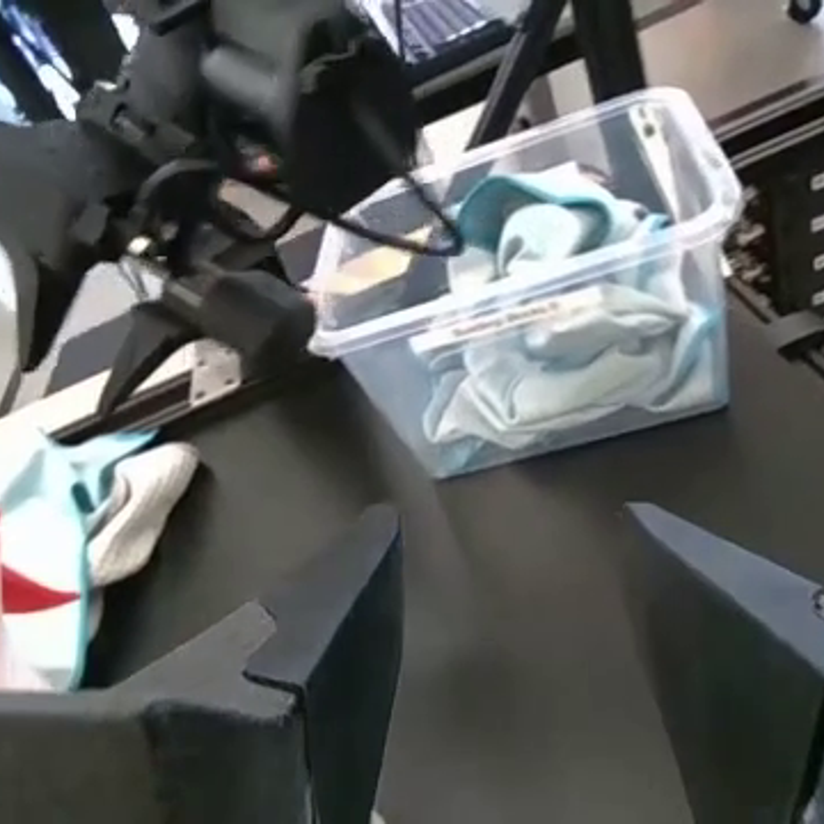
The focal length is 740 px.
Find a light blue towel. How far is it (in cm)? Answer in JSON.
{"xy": [612, 355], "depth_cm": 44.2}
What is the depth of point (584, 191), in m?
0.475
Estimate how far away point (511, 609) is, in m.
0.429
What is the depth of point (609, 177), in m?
0.524
